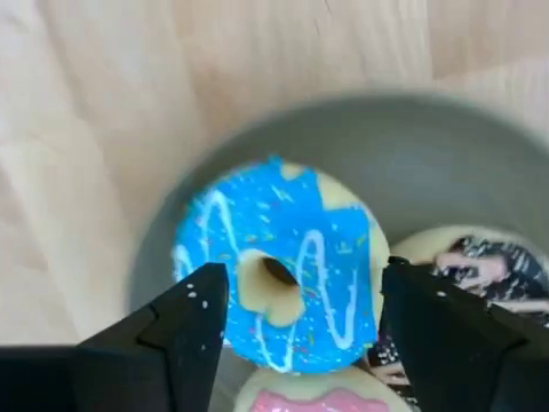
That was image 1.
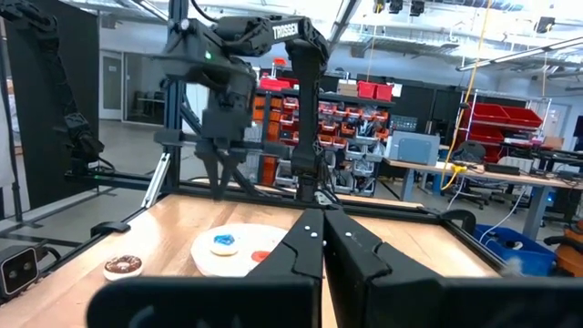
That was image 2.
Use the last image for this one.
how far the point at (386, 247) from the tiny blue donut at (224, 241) Best guess: 47.5 centimetres.
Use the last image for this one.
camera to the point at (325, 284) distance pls The camera is 43.5 centimetres from the point at (325, 284).
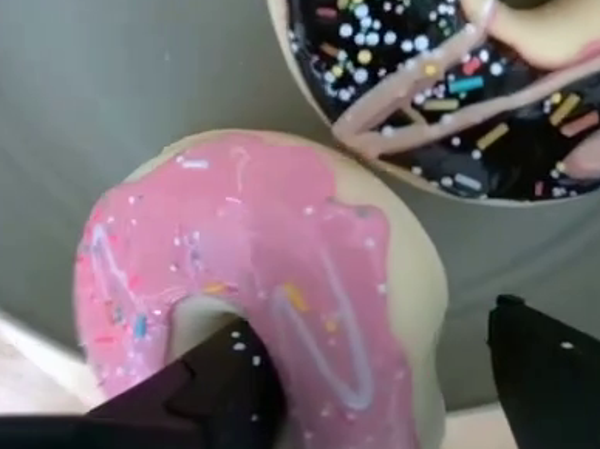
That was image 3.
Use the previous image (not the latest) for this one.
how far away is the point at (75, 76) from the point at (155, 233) It's about 272.7 centimetres.
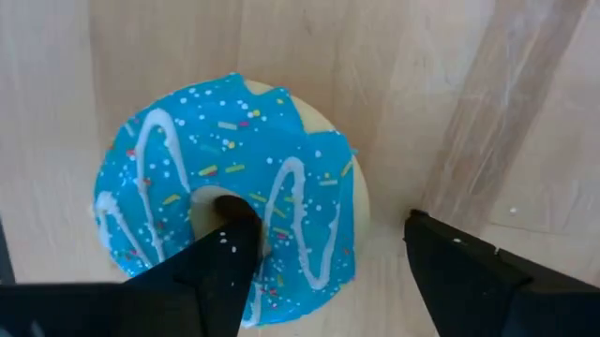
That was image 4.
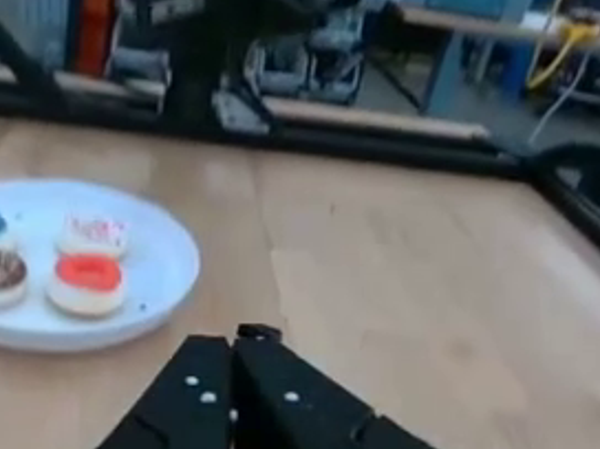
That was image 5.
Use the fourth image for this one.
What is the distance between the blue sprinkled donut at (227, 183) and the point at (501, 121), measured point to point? Best guess: 7.9 centimetres.
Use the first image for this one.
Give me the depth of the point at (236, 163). Around 14.3 centimetres.
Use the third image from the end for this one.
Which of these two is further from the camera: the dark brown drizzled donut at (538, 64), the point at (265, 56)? The more distant is the point at (265, 56).
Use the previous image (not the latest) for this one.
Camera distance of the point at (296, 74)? Looks like 8.5 centimetres.
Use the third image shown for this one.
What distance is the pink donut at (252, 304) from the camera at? Roughly 8.6 centimetres.
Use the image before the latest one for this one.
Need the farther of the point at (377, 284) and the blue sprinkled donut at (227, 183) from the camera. The point at (377, 284).
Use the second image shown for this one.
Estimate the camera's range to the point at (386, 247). Looks like 7.2 centimetres.
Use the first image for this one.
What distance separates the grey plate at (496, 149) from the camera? Approximately 14.3 centimetres.
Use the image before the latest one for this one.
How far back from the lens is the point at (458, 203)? The point at (458, 203) sits about 9.8 centimetres away.
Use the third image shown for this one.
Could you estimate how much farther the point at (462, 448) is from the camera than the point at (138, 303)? 9.1 centimetres farther.
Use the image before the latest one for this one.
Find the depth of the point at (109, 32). I'd estimate 8.3 centimetres.
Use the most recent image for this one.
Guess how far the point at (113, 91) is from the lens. About 75.0 centimetres.
